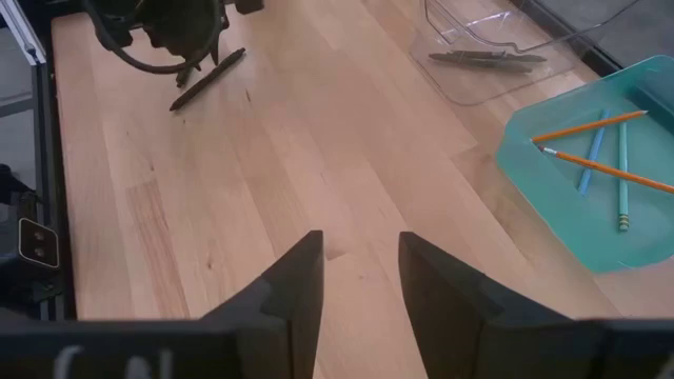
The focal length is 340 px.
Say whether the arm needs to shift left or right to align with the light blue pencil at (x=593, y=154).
right
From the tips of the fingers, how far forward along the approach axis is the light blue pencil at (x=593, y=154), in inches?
around 12.3 inches
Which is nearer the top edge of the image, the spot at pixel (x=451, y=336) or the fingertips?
the fingertips
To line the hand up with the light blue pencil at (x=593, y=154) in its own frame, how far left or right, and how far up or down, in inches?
right by 12.0 inches and down by 2.0 inches
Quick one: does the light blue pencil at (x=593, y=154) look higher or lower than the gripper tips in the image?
higher
